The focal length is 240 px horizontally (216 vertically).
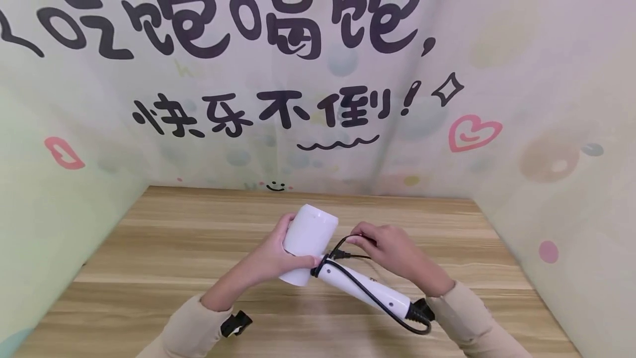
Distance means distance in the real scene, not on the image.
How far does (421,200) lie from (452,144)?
0.223 meters

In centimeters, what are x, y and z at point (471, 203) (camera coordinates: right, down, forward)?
(49.3, 8.7, 76.9)

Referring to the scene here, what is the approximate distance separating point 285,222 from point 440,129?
471mm

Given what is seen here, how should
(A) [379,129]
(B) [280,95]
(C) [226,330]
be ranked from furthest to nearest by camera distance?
(A) [379,129] > (B) [280,95] > (C) [226,330]

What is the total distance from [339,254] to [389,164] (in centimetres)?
29.7

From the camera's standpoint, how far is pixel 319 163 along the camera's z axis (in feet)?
2.073

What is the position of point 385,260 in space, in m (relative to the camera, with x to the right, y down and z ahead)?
(0.093, 0.128, 0.335)

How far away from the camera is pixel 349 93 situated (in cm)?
47.7

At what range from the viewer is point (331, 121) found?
0.527m

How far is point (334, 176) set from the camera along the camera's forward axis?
675mm

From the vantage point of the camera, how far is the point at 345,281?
31.9 centimetres

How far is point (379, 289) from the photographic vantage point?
310 millimetres

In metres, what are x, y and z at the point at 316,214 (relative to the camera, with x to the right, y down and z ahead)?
(-0.003, 0.056, 0.340)

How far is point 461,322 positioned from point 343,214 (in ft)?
1.331

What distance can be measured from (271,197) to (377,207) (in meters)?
0.322

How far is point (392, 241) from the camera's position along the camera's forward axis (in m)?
0.334

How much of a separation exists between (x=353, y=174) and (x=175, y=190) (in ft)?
1.712

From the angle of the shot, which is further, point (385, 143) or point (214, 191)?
point (214, 191)

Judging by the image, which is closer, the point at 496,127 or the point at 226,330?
the point at 226,330

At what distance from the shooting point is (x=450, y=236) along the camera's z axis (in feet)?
2.116

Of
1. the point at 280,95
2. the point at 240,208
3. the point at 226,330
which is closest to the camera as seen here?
the point at 226,330

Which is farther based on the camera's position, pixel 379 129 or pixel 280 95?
pixel 379 129

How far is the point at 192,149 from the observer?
580 millimetres
